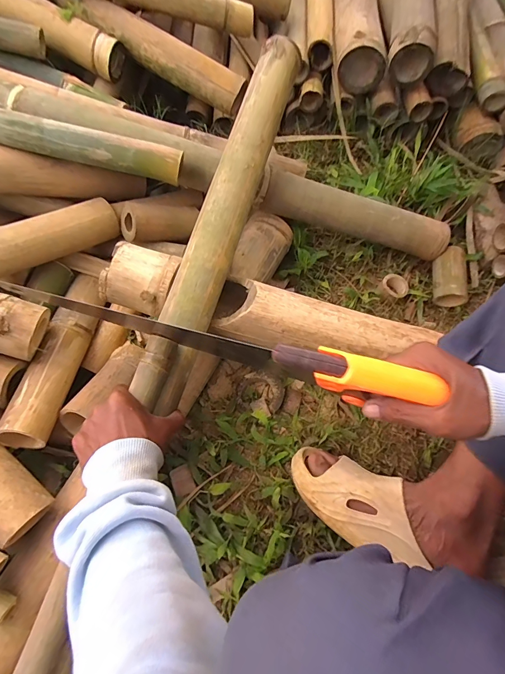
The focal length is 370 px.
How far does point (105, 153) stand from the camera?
0.515 metres

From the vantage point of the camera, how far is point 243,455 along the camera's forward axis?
57.0 centimetres

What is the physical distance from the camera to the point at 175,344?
17.33 inches

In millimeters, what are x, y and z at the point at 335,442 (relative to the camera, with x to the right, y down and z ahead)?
(131, 167, 576)

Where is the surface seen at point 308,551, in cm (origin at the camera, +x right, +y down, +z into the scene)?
(7.8, 30.2, 51.5)

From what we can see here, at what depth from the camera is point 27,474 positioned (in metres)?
0.434

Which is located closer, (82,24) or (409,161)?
(82,24)

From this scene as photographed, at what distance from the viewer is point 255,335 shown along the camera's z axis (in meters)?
0.500

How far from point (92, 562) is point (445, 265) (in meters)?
0.675

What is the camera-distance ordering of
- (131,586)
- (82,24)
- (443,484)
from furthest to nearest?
(82,24)
(443,484)
(131,586)

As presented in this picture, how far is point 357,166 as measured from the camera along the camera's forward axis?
2.596ft

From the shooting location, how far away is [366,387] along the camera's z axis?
30.9 cm

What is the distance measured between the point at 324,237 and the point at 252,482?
1.583 ft

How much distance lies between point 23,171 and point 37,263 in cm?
13.7

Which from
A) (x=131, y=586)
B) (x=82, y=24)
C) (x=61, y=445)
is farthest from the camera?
(x=82, y=24)

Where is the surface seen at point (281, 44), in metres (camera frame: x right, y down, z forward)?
(0.043, -0.435, 0.545)

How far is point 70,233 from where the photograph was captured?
551mm

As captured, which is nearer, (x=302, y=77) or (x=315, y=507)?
(x=315, y=507)

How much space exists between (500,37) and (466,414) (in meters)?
0.967

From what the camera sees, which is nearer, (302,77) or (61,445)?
(61,445)

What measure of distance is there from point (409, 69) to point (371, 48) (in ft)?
0.271

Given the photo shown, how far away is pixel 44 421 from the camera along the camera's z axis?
0.466 m

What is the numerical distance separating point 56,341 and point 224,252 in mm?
271
